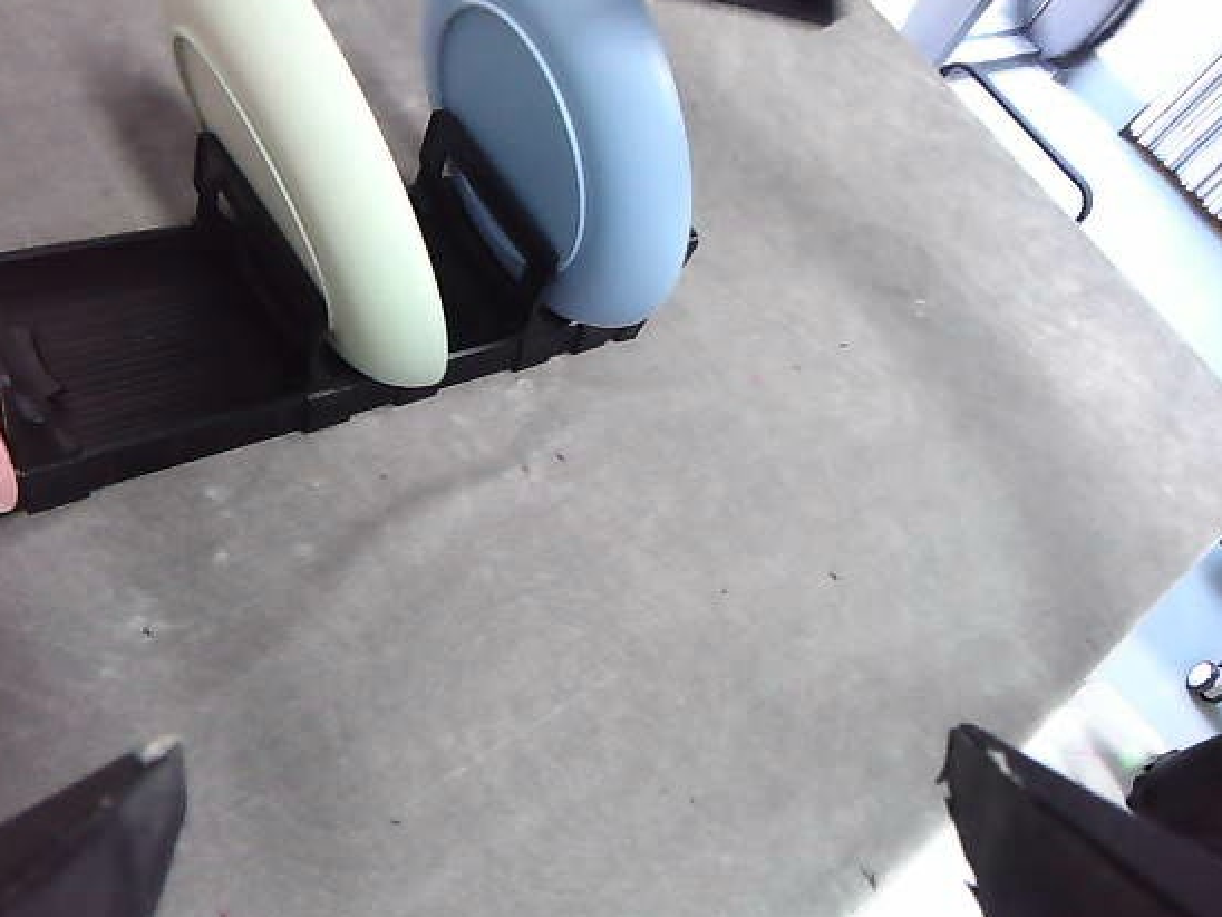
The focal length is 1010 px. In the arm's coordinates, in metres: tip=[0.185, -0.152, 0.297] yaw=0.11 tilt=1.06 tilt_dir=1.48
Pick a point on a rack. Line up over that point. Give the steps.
Rack: at (130, 342)
Where the gripper would land: below the picture
Gap right in the picture ~ -0.118 m
Gap up in the picture ~ 0.286 m
Picture right, in the arm's axes = (cos(yaw), sin(yaw)) = (cos(0.11), sin(0.11)) = (0.994, 0.110)
Picture up, in the arm's axes = (-sin(yaw), cos(yaw)) = (-0.110, 0.994)
Move = gap right * picture right + gap up * picture up = -0.118 * (0.994, 0.110) + 0.286 * (-0.110, 0.994) = (-0.149, 0.271) m
New position = tip + move = (0.185, -0.152) + (-0.149, 0.271) = (0.036, 0.119) m
Length of the move = sqrt((-0.149)**2 + 0.271**2) = 0.309 m
Lined up before the move (within 0.02 m)? 0.309 >= 0.02, so no
